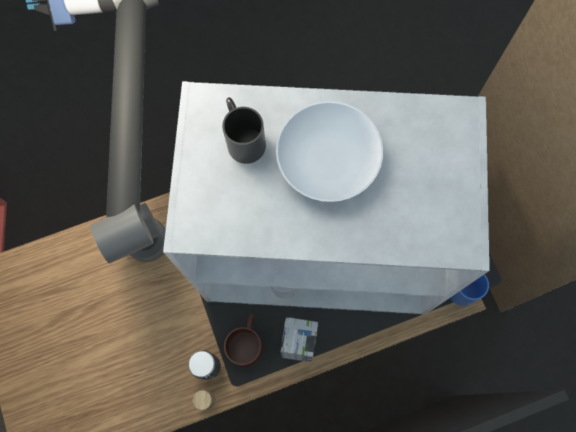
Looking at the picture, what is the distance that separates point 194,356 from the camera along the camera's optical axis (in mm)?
1472

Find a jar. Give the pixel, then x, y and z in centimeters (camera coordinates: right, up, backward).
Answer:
(204, 365), at (-18.2, -32.7, -146.7)

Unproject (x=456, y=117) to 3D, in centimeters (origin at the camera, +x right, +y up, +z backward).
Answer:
(28.9, 16.9, -114.6)

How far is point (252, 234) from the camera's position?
3.590 feet

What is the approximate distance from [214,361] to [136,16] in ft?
2.503

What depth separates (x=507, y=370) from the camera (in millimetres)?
2307

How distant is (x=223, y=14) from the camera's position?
2.694m

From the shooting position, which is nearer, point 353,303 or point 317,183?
point 317,183

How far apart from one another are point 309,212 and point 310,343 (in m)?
0.395

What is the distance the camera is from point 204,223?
110.0cm

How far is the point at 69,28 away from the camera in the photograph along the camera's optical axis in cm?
268.5

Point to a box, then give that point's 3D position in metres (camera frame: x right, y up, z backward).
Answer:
[299, 339], at (0.023, -0.257, -1.393)

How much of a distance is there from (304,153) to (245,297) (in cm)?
58.3

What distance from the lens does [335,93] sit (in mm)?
1160

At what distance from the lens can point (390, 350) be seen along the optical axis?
91.72 inches

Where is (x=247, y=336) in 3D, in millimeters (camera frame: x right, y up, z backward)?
(-97, -287, -1591)

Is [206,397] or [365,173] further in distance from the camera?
[206,397]

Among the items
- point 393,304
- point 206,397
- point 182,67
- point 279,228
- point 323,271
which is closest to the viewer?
point 279,228

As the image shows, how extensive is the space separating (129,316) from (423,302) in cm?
70.3
